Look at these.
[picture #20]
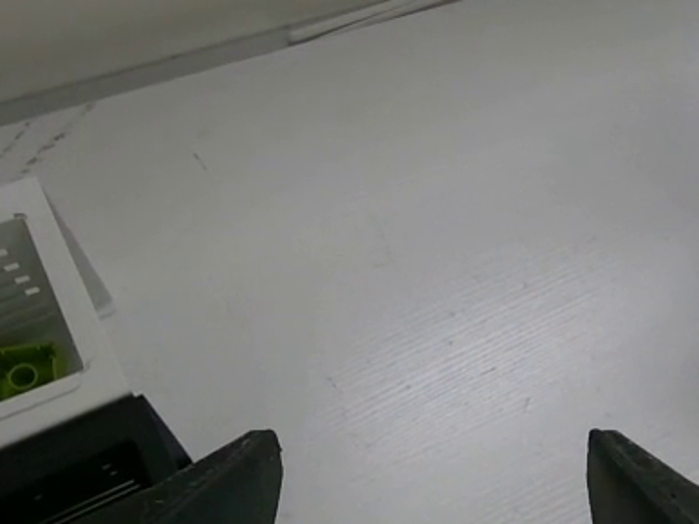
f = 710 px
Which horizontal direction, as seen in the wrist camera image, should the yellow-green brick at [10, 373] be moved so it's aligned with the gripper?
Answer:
right
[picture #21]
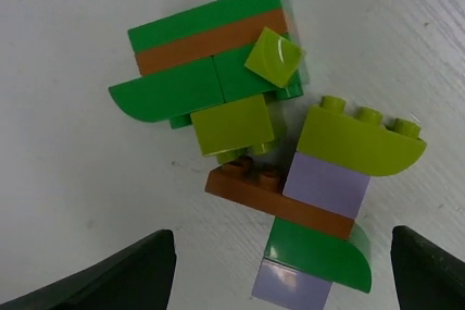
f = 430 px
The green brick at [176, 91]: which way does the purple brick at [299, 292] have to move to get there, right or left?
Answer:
left
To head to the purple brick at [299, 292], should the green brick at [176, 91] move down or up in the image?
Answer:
down
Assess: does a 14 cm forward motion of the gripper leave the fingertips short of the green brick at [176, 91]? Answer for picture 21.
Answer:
no
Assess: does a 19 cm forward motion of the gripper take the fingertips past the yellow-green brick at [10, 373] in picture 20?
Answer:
yes
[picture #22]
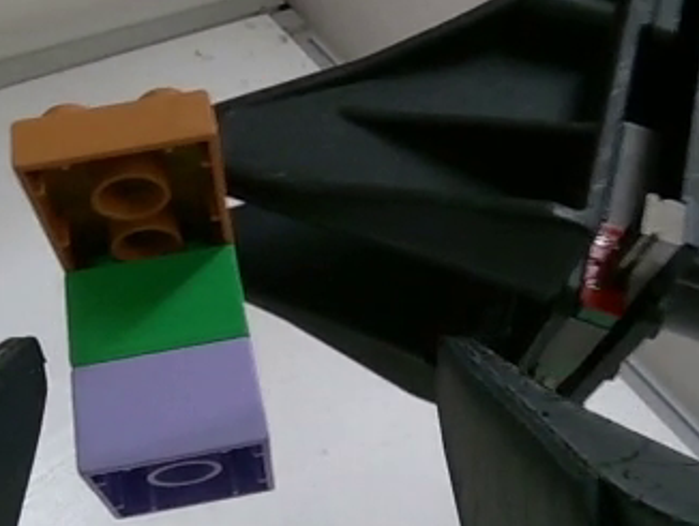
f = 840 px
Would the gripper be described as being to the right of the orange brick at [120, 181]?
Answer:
yes
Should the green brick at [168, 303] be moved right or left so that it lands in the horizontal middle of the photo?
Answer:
right
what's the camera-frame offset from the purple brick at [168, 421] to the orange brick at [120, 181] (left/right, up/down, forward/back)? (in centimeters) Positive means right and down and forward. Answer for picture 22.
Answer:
(-0.8, -4.0, +0.4)
